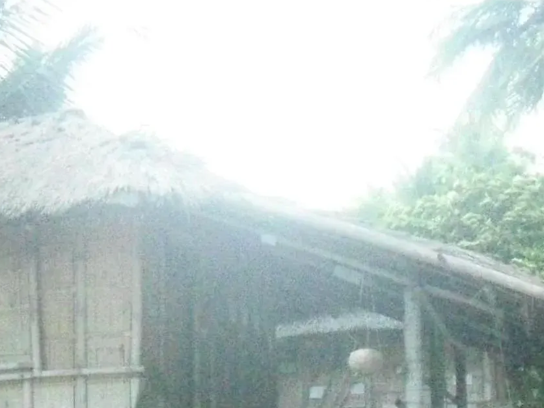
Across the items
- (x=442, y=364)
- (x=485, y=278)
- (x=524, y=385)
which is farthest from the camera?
(x=524, y=385)

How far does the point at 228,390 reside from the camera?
982 centimetres

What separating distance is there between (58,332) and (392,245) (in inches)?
102

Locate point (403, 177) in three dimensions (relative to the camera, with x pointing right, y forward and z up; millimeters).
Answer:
(3123, 27616, 598)

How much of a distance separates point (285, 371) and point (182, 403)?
6.41 meters

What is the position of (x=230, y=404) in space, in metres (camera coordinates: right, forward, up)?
(-0.36, 9.84, -1.76)

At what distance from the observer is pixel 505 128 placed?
24.2 meters

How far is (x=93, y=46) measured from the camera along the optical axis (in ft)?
60.4

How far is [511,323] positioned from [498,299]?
1992 mm

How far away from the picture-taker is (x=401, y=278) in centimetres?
782

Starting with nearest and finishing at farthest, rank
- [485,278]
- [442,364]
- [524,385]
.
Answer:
[485,278] < [442,364] < [524,385]

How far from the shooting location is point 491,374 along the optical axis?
54.2ft

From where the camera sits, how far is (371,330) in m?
13.2

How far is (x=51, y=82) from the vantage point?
1808cm

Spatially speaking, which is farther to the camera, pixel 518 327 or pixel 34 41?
pixel 34 41

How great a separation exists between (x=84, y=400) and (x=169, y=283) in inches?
50.9

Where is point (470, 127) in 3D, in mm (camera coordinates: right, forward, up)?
(4084, 23990, 1542)

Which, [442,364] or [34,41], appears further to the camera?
[34,41]

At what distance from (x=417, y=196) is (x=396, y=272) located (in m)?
19.3

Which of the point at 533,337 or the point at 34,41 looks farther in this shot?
the point at 34,41

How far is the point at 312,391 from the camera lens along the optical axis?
11.6 m

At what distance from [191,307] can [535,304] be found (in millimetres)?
2734

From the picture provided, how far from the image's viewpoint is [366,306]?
9801 millimetres
